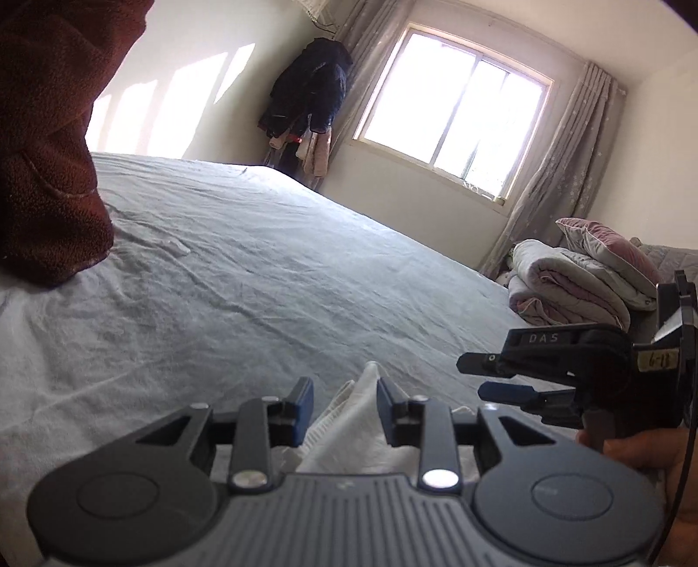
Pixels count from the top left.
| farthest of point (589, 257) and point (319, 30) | point (319, 30) |
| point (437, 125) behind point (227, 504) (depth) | 2.40 m |
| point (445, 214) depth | 2.53 m |
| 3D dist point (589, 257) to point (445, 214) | 1.53 m |
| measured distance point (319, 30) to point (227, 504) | 3.30 m |
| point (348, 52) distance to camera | 2.20 m |
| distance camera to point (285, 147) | 2.49 m |
